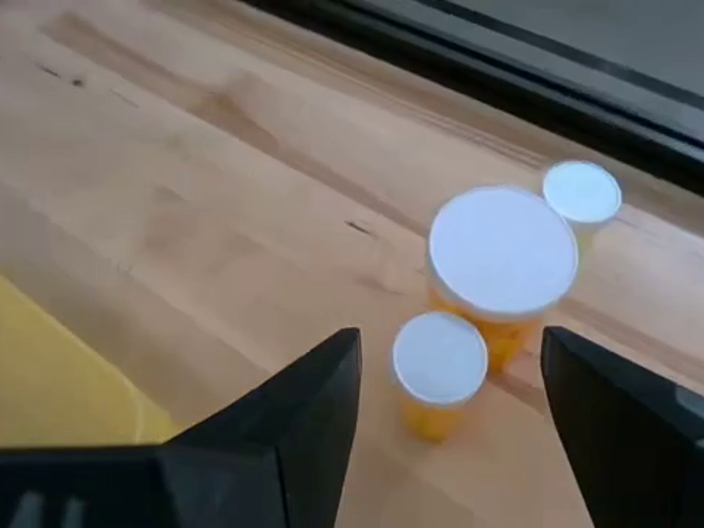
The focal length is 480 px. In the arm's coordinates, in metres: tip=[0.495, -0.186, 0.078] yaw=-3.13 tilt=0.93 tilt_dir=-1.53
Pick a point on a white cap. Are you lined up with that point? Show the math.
White cap: pixel (440, 352)
Where the gripper would land if lowered straight down: (456, 379)
Gap right in the image ~ -0.004 m
Gap up in the image ~ 0.007 m
Image right, in the arm's axes = (cos(yaw), sin(yaw)) = (cos(-3.13), sin(-3.13)) = (-1.000, -0.012)
Image up, in the arm's axes = (-sin(yaw), cos(yaw)) = (0.012, -1.000)
Move = gap right * image right + gap up * image up = -0.004 * (-1.000, -0.012) + 0.007 * (0.012, -1.000) = (0.004, -0.007) m
Target = tip + move = (0.495, -0.186) + (0.004, -0.007) = (0.499, -0.193) m
Length of the move = sqrt(0.004**2 + (-0.007)**2) = 0.008 m
Lined up (within 0.02 m)? 0.008 < 0.02, so yes
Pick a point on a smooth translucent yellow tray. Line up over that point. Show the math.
Smooth translucent yellow tray: pixel (30, 390)
Where the gripper would land if lowered straight down: (456, 379)
Gap right in the image ~ -0.163 m
Gap up in the image ~ 0.013 m (measured parallel to the ground, though from here the point appears below the landing spot)
Image right, in the arm's axes = (cos(yaw), sin(yaw)) = (cos(-3.13), sin(-3.13)) = (-1.000, -0.012)
Image up, in the arm's axes = (-sin(yaw), cos(yaw)) = (0.012, -1.000)
Move = gap right * image right + gap up * image up = -0.163 * (-1.000, -0.012) + 0.013 * (0.012, -1.000) = (0.163, -0.011) m
Target = tip + move = (0.495, -0.186) + (0.163, -0.011) = (0.658, -0.197) m
Length of the move = sqrt(0.163**2 + (-0.011)**2) = 0.163 m
Lined up to begin with (within 0.02 m)? 0.163 >= 0.02, so no
